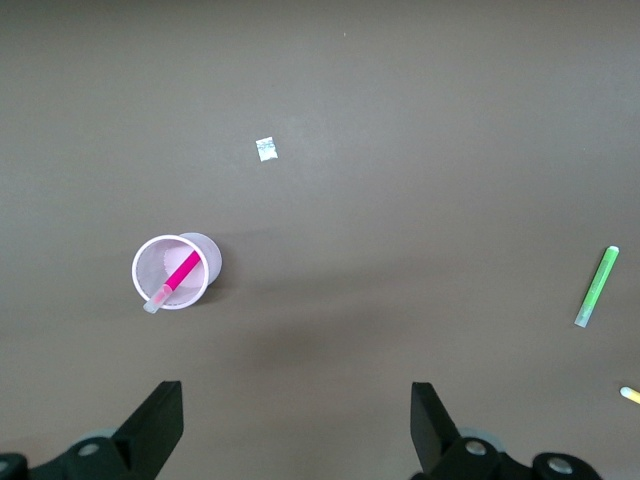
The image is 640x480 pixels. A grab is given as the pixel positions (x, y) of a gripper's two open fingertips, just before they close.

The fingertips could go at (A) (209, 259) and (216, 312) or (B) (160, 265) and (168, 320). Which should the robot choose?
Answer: B

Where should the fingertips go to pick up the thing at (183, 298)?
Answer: [[167, 260], [179, 320]]

